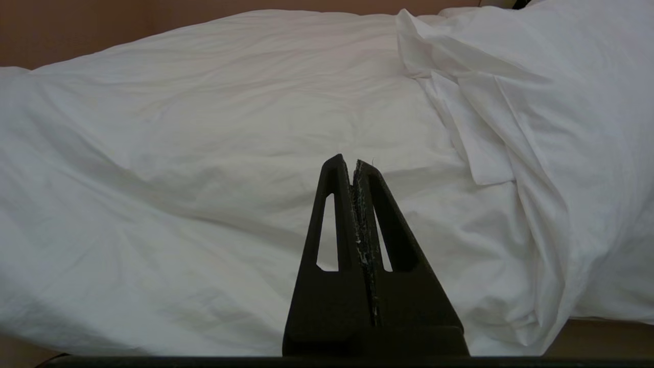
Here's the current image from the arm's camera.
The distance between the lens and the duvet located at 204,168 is four hundred forty-nine millimetres.
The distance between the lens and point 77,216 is four hundred thirty-two millimetres.
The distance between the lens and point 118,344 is three hundred seventy-six millimetres.
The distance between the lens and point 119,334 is three hundred seventy-nine millimetres.
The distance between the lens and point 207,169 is four hundred forty-nine millimetres.
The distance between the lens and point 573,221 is three hundred sixty-three millimetres.
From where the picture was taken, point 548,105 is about three hundred ninety-five millimetres away.
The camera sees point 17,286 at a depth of three hundred seventy-three millimetres.
